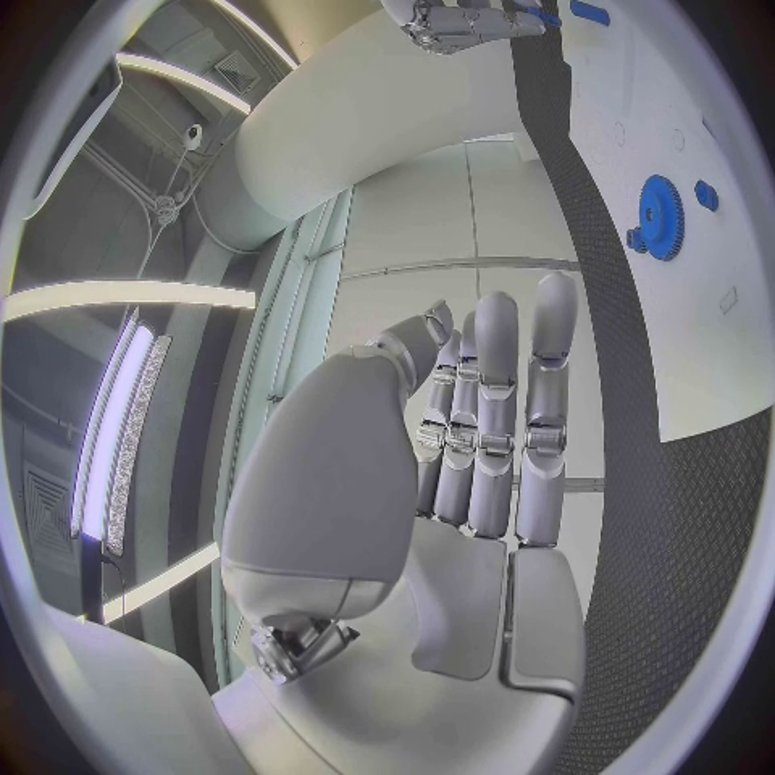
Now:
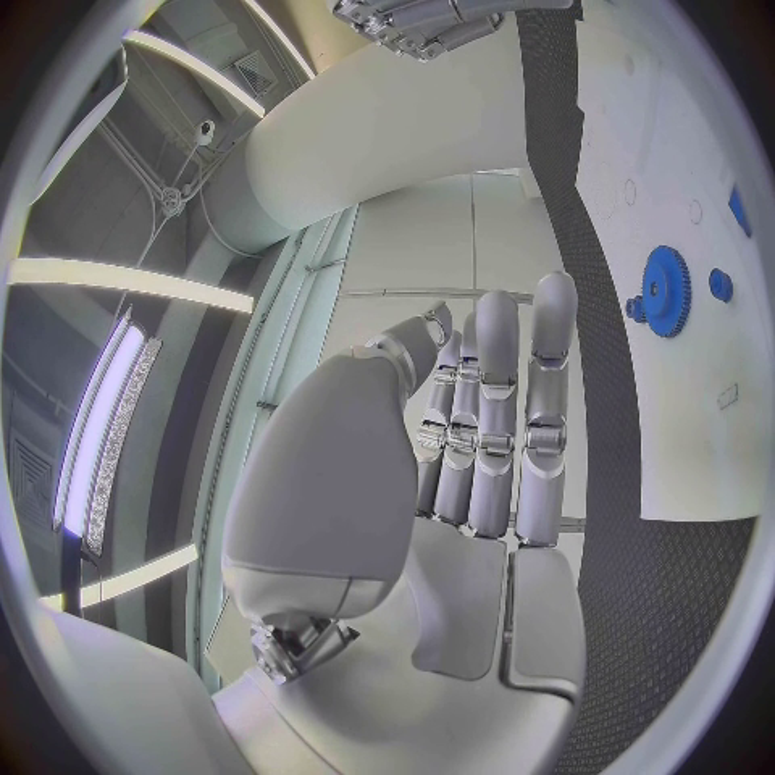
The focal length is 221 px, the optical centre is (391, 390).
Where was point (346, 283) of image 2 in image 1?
[346, 267]
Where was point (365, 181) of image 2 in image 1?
[359, 162]
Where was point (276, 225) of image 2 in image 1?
[272, 218]
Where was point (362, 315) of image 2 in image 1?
[366, 295]
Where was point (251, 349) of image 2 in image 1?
[257, 344]
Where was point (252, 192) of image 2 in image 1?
[245, 189]
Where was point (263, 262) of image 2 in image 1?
[262, 256]
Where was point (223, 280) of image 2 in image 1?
[224, 279]
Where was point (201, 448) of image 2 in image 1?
[215, 448]
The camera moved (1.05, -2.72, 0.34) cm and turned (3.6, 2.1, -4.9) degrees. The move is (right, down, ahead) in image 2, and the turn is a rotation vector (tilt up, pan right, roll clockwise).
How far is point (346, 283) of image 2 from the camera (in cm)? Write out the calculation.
Same point in image 1: (346, 267)
Lens distortion: too large to triangulate
Estimated depth ≈ 135.2 cm
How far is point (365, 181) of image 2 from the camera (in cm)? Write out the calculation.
Same point in image 1: (359, 162)
Lens distortion: too large to triangulate
Estimated depth ≈ 97.2 cm
